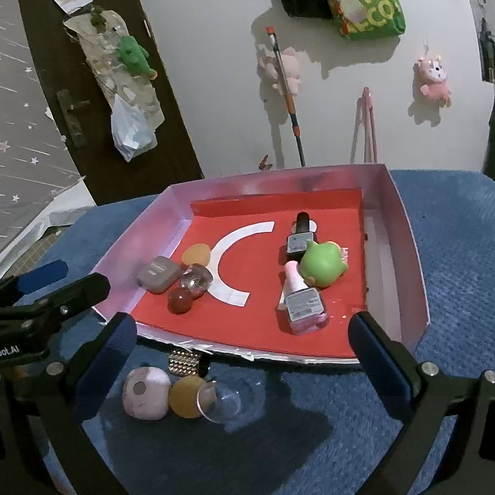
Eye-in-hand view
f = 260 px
Could you tell me how far apart the taupe eyeshadow case at pixel (159, 274) and the orange ball at pixel (187, 398) really are? Answer in a sentence.
=> It's about 164 millimeters.
Quick one: depth of the orange ball at pixel (187, 398)? Answer in a sentence.
=> Its depth is about 173 millimeters.
Distance of the pink rounded case at pixel (145, 396) from the lens? Tell me briefly.
=> 175 millimeters or so.
what is distance of the taupe eyeshadow case at pixel (159, 274) to the camera
Tell me briefly.
=> Maybe 302 millimeters.
Compared to 90 millimeters, is the green toy at pixel (323, 264) wider? Return a boolean.
=> false
